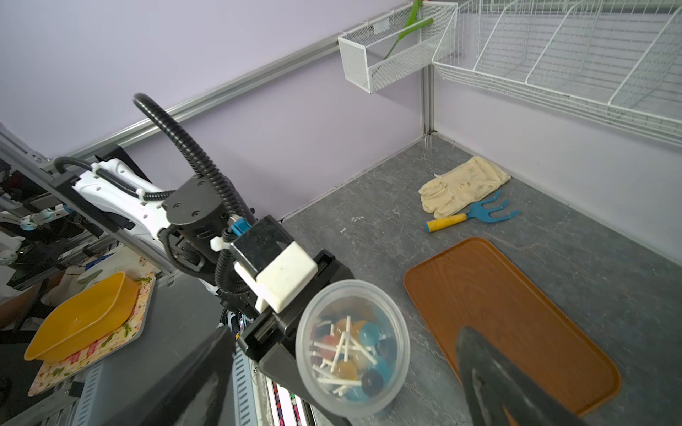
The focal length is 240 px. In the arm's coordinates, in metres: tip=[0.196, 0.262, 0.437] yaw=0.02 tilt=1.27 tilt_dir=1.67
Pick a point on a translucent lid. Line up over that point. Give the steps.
Translucent lid: at (366, 376)
Spot straight below the gripper: (365, 373)
Offset right in the picture ≈ 0.000 m
Offset up in the picture ≈ -0.001 m
Picture right, in the arm's axes = (cos(yaw), sin(yaw)) = (cos(0.02), sin(0.02)) = (1.000, 0.020)
Picture up, in the arm's axes = (-sin(yaw), cos(yaw)) = (-0.020, 1.000)
Move = offset right × picture right + offset up × picture up = 0.000 × (1.000, 0.020) + (-0.001) × (-0.020, 1.000) = (0.000, -0.001) m
New position = tip + move = (0.196, 0.262) + (0.000, -0.001) = (0.196, 0.261) m
Distance to move = √(0.000² + (-0.001)²) = 0.001 m
Already lined up (within 0.02 m)? 0.001 < 0.02, so yes
